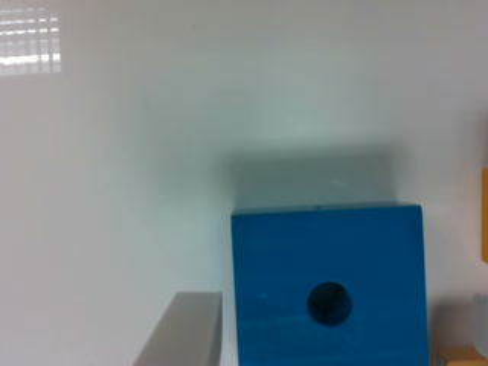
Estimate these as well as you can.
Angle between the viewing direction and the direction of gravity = 2°
